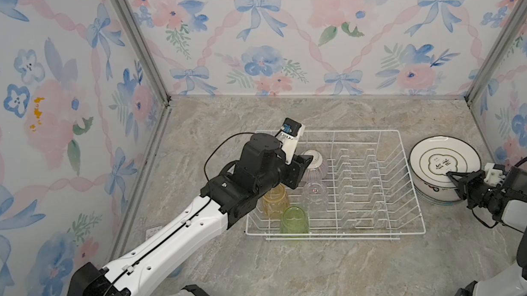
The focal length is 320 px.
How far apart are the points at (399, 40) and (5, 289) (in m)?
1.166
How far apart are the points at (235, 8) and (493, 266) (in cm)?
103.2
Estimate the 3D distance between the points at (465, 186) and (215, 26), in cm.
88.7
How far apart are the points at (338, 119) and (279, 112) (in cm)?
21.5
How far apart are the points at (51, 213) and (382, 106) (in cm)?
102.5
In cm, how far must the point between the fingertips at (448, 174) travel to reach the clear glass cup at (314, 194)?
41.4
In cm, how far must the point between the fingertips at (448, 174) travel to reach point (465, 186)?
10.3
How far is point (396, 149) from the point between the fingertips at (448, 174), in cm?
16.7
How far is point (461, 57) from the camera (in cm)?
112.7
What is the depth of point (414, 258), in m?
0.858
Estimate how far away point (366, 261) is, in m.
0.853
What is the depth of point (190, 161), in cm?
104.7
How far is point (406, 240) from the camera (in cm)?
88.7
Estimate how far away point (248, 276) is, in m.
0.825
